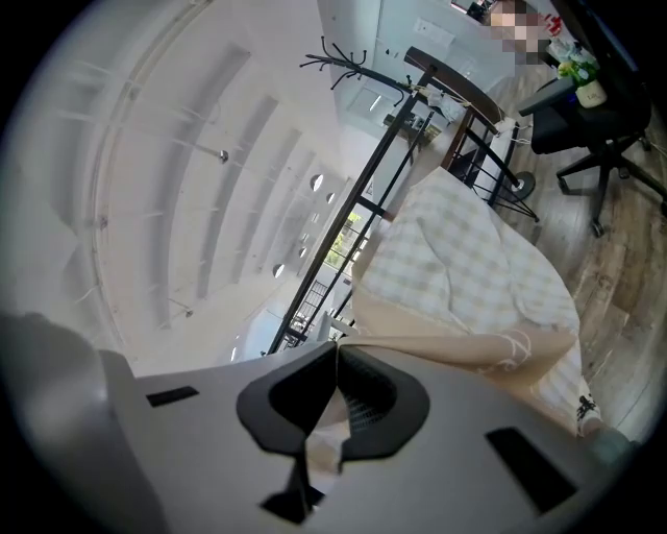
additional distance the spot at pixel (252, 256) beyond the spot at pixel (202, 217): 2.27 m
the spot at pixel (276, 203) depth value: 4.53 m
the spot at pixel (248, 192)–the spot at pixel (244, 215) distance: 0.62 m
